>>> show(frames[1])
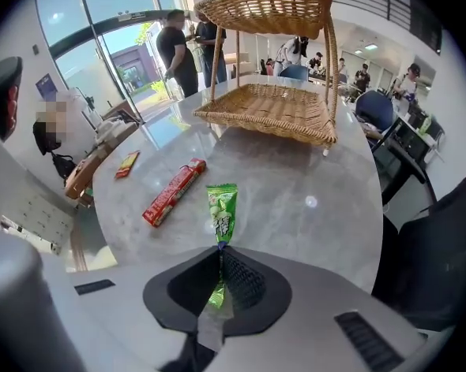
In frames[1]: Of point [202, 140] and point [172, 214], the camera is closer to point [172, 214].
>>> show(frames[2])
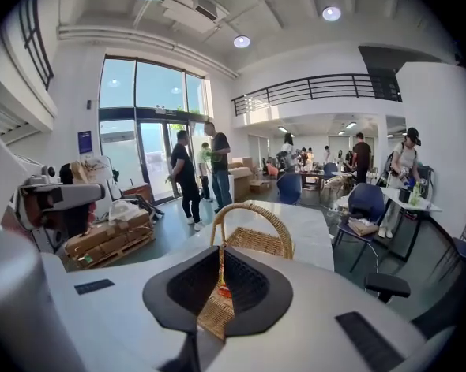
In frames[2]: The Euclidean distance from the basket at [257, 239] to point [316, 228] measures 546 mm.
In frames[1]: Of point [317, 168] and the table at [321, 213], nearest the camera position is the table at [321, 213].
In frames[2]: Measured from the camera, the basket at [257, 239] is 296 mm away.
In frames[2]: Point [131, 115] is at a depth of 2116 mm.
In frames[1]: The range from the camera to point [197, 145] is 221 mm.
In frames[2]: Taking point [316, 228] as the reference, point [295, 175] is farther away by 1157 mm.
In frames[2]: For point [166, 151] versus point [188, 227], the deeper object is point [166, 151].
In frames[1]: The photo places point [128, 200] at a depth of 163 mm.
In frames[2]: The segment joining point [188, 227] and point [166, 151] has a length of 2336 mm.
